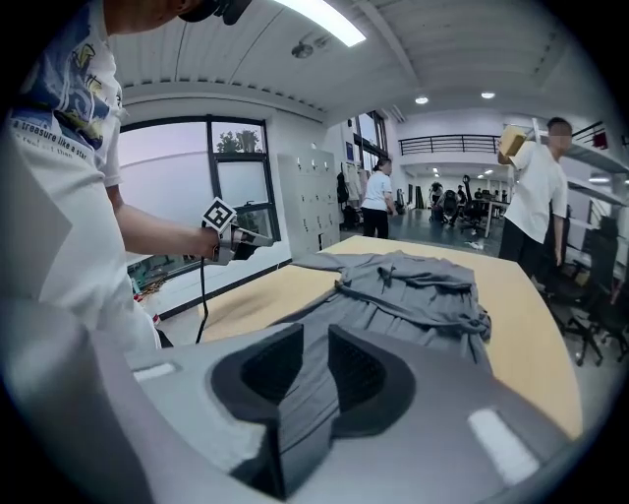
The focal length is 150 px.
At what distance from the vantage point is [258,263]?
2.329 meters

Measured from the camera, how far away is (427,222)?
3478 mm

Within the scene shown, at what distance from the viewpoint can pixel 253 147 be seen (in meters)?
2.046

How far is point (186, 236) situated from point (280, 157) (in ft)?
7.520

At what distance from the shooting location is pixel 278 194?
239.7 cm

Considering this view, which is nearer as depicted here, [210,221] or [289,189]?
[210,221]

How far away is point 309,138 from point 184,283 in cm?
317.9

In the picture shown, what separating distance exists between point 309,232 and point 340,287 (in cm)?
190.5

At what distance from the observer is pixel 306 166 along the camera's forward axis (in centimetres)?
200.1

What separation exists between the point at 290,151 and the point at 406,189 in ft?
22.633

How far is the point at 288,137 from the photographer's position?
2.154 meters

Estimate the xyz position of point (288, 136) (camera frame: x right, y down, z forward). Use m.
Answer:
(-0.470, -2.014, 2.150)

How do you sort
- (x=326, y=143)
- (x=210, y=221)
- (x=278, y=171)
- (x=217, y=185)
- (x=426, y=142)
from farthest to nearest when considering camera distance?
(x=426, y=142) > (x=326, y=143) > (x=278, y=171) > (x=217, y=185) > (x=210, y=221)

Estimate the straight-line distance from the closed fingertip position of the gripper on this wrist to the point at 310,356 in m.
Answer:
0.194

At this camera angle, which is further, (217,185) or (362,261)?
(217,185)

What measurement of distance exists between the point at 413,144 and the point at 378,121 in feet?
6.854

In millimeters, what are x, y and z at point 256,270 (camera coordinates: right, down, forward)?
(-969, 277, 2302)

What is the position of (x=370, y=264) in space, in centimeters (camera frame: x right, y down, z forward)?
(22.1, 4.5, 58.1)

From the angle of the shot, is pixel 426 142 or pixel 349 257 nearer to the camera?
pixel 349 257

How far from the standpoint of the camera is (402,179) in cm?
625.8

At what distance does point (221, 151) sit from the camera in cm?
173.0

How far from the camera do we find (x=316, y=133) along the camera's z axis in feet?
8.313

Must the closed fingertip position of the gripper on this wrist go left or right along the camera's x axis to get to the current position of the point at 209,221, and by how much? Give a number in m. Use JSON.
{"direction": "left", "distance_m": 0.241}

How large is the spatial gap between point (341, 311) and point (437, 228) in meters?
3.805

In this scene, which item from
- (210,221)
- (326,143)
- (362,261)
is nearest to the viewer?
(210,221)

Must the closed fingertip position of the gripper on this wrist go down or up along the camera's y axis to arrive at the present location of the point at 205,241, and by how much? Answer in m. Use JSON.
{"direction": "up", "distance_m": 0.081}

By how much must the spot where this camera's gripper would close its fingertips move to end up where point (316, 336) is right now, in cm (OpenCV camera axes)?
(1.0, 12.0, 17.9)
